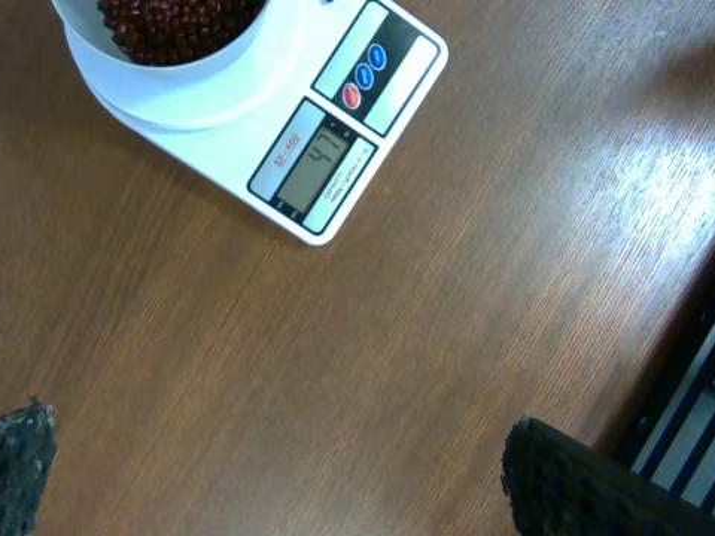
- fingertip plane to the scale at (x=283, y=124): 9.2in
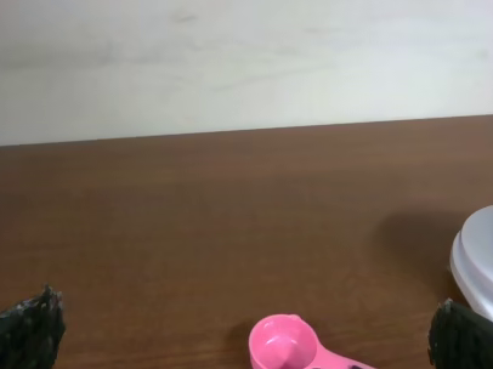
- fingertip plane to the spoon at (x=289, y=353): 4.8in
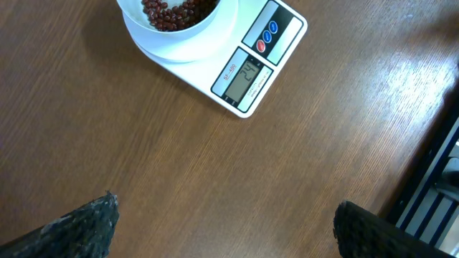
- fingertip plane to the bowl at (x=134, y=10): 8.3in
